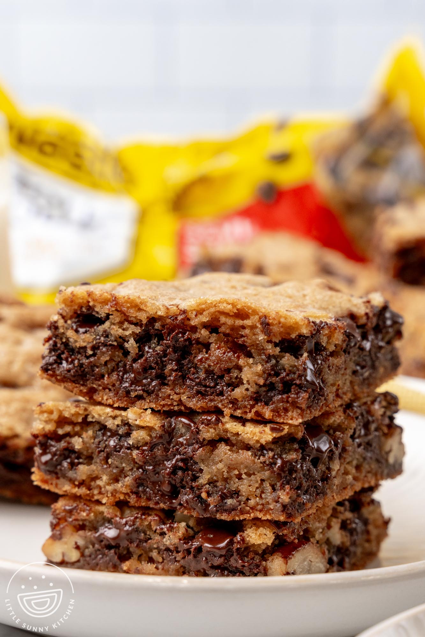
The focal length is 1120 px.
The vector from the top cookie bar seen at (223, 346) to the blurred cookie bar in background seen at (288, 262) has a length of 20.6 centimetres.
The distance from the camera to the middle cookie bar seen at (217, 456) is 21.0 centimetres.
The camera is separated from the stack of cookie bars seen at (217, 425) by 20.9 centimetres.
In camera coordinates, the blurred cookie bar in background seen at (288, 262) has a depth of 41.2 centimetres.
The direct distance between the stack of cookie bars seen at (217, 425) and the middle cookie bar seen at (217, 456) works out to 0.6 centimetres.
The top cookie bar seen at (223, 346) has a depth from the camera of 20.9 centimetres.
